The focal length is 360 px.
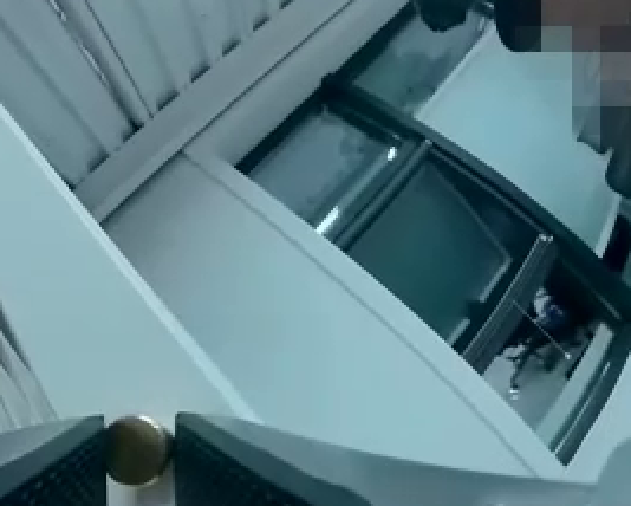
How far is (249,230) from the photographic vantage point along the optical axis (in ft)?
4.924

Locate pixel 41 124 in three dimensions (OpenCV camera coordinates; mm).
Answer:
(-1037, -537, 1068)

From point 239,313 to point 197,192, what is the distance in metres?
0.590

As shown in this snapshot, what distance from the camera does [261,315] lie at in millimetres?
1380

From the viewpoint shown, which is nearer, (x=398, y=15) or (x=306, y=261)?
(x=306, y=261)

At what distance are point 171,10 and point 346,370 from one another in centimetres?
161.2

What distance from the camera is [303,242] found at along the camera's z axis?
1.493m

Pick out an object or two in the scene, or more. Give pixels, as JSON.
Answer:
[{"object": "small brass knob", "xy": [135, 448]}]

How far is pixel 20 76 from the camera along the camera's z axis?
883 mm

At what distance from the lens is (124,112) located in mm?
1417

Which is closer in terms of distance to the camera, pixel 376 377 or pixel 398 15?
pixel 376 377

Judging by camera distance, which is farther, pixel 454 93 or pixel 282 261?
pixel 454 93

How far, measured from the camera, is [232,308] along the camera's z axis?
1.378 meters

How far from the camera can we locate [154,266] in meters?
1.410

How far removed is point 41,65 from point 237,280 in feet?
3.775

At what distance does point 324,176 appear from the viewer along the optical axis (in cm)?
201.3

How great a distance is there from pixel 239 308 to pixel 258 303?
0.247ft

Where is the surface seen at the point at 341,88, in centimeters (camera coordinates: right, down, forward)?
(20.0, -95.2, 211.5)
